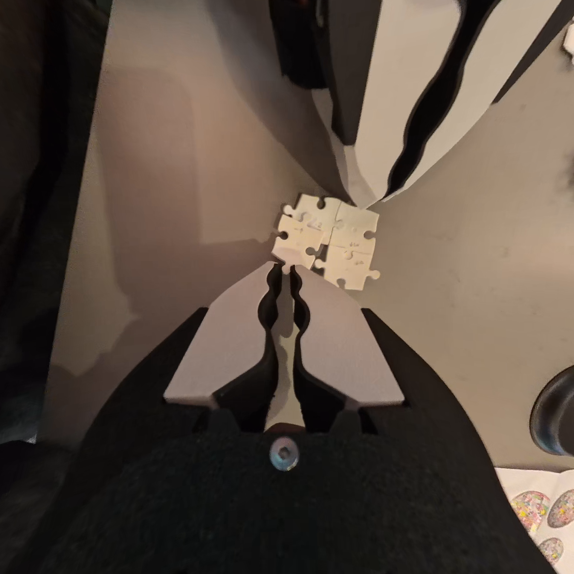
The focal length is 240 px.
The distance from the desk at x=465, y=248 to the point at x=439, y=301 is 4 centimeters.
The depth of the desk at x=465, y=248 is 17 centimeters.
For the point at x=424, y=20 versus the point at x=152, y=323, the deeper object is the point at x=152, y=323.
The camera is separated from the point at x=205, y=56 by 13 centimeters.
In this image, the depth of the point at x=160, y=22 is roughly 12 centimeters.
When the point at x=439, y=301 and the point at x=362, y=32 are compared by camera distance, the farther is the point at x=439, y=301.
Measured from the camera, the point at x=505, y=330 is 19 centimeters away.
